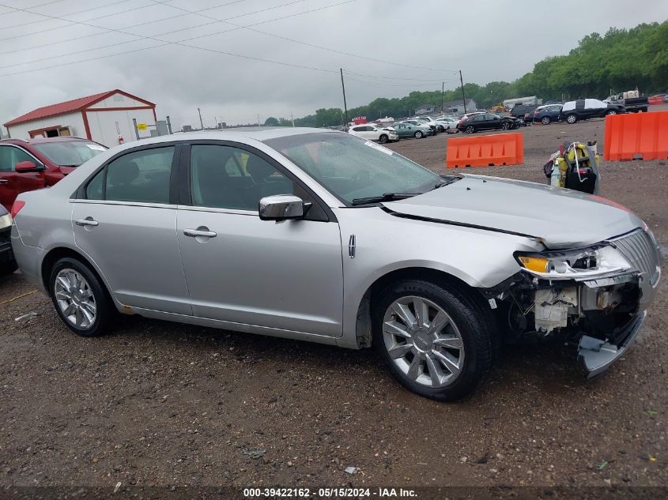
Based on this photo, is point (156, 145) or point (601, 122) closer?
point (156, 145)

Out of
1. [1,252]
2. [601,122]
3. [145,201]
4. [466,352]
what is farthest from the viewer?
[601,122]

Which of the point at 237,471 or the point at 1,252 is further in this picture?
the point at 1,252

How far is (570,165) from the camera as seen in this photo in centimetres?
604

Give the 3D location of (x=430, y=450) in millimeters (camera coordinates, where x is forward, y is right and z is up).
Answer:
(2895, 514, -1070)

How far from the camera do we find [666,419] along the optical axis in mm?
2928

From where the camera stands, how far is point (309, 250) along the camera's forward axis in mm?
3439

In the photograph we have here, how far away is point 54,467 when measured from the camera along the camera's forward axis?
306cm

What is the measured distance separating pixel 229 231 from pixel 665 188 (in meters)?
8.19

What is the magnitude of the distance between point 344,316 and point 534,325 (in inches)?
45.0

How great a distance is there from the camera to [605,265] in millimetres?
2975

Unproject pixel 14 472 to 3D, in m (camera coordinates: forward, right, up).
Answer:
(3.04, -1.79, -1.25)

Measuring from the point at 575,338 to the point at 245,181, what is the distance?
241 centimetres

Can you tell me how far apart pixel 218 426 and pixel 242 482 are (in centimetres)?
57

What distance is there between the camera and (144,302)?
4320 mm

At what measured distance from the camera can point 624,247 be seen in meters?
3.10

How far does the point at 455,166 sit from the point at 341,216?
41.8 feet

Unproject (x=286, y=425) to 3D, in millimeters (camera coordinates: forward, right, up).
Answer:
(3254, -284, -1052)

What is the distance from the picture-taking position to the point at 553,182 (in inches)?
253

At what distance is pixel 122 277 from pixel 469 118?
38.1m

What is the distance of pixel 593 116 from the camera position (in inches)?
1415

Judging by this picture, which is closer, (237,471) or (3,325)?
(237,471)

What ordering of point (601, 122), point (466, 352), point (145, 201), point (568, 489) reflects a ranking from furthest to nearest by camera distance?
point (601, 122)
point (145, 201)
point (466, 352)
point (568, 489)
